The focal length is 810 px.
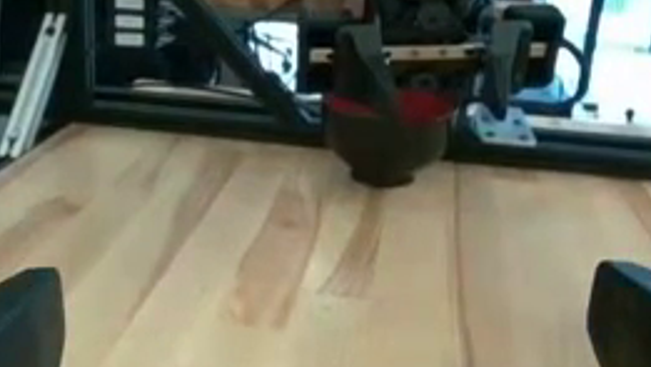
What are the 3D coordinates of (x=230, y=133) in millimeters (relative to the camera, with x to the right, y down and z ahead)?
(-92, -48, 779)

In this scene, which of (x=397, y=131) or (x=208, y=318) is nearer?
(x=208, y=318)

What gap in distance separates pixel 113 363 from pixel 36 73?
0.40 meters

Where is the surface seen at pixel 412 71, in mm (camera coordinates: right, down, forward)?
(62, -82, 596)

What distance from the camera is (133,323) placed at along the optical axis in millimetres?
451

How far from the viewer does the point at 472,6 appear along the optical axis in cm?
59.4

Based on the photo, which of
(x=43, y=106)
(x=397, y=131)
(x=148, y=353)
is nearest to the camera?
(x=148, y=353)

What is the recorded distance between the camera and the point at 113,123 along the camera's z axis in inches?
31.19

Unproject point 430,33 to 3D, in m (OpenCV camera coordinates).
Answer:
(0.073, -0.107, 0.584)

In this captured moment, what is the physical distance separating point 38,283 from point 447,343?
1.253 feet

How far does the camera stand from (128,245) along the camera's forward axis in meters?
0.54

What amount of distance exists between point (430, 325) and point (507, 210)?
204 millimetres

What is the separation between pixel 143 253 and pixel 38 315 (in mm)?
449

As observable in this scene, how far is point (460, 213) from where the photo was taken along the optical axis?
0.64 meters

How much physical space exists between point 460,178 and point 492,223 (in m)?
0.09

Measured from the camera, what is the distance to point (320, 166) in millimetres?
717

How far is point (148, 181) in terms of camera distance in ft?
2.15

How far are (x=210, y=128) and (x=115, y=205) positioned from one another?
193 millimetres

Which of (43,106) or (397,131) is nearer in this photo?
(397,131)

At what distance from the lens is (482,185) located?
702 millimetres

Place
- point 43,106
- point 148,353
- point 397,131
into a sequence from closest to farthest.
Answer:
point 148,353 < point 397,131 < point 43,106

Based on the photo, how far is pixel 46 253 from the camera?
522 mm
